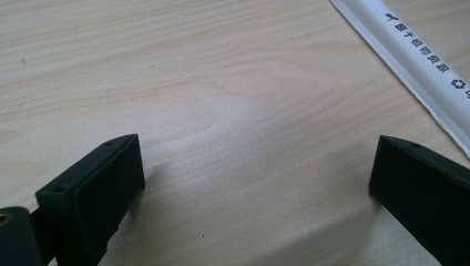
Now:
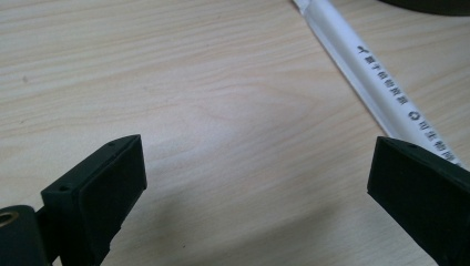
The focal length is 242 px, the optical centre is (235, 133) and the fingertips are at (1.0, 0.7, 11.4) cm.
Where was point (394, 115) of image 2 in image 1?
[433, 85]
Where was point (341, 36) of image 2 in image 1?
[366, 4]
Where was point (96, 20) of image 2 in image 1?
out of view
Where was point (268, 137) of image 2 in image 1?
[292, 114]
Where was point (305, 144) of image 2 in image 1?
[333, 120]
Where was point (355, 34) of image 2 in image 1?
[382, 3]
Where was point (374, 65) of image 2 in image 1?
[406, 33]
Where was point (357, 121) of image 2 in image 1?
[390, 95]
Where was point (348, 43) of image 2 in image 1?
[374, 11]
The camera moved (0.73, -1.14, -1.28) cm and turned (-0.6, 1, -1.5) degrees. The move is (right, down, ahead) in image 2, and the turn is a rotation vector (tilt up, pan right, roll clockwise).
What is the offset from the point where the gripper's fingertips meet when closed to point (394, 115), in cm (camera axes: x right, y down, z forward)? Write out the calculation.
Same point in image 1: (433, 85)
Lens distortion: small
Corrected for the turn = (433, 85) rotated by (0.6, -1, 1.5) degrees = (428, 88)
Parallax in x = 428 - 394 = 34 px
Pixels from centre = 428 - 235 = 193 px
Depth = (focal length · move right - pixels from centre · move ahead) / parallax = (242 · 0.73 - 193 · (-1.28)) / 34 = (176.66 - (-247.04)) / 34 = 423.7 / 34 = 12.5 cm
Right of the camera = (x - centre x) · depth / focal length = (394 - 235) · 12.5 / 242 = 8.2 cm
Down from the camera = (y - centre y) · depth / focal length = (115 - 133) · 12.5 / 242 = -0.9 cm
Offset = (right, down, depth) - fingertips = (8.2, -0.9, 12.5) - (1.0, 0.7, 11.4) = (7.2, -1.6, 1.1) cm
Between the fingers? no
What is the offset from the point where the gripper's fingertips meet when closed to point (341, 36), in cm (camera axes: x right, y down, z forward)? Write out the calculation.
Same point in image 1: (366, 4)
Lens distortion: small
Corrected for the turn = (366, 4) rotated by (0.6, -1, 1.5) degrees = (365, 5)
Parallax in y = 5 - 36 = -31 px
Pixels from centre = 5 - 133 = -128 px
Depth = (focal length · move down - pixels from centre · move ahead) / parallax = (242 · (-1.14) - (-128) · (-1.28)) / (-31) = (-275.88 - 163.84) / (-31) = -439.72 / (-31) = 14.2 cm
Right of the camera = (x - centre x) · depth / focal length = (341 - 235) · 14.2 / 242 = 6.2 cm
Down from the camera = (y - centre y) · depth / focal length = (36 - 133) · 14.2 / 242 = -5.7 cm
Offset = (right, down, depth) - fingertips = (6.2, -5.7, 14.2) - (1.0, 0.7, 11.4) = (5.2, -6.4, 2.8) cm
Between the fingers? no
